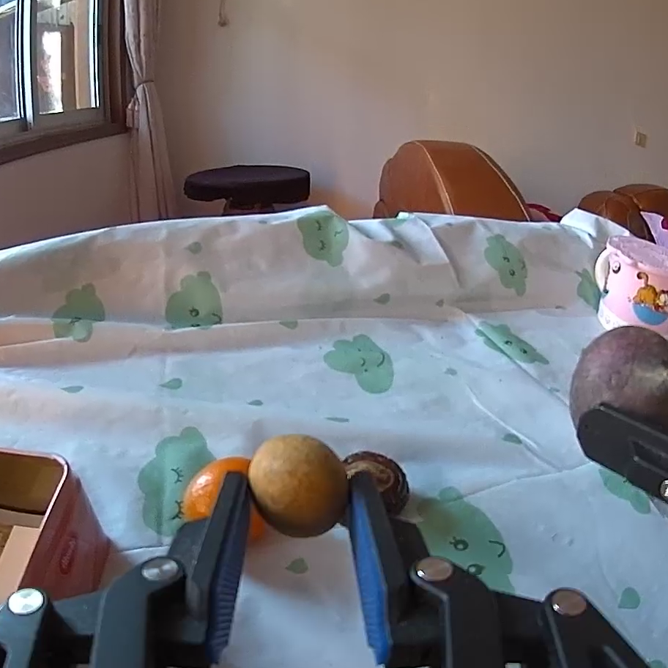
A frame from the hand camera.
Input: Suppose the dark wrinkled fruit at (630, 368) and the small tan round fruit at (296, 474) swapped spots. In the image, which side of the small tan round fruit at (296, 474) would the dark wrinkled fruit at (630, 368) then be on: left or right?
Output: Left
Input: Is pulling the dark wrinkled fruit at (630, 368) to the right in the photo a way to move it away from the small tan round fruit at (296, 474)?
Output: Yes
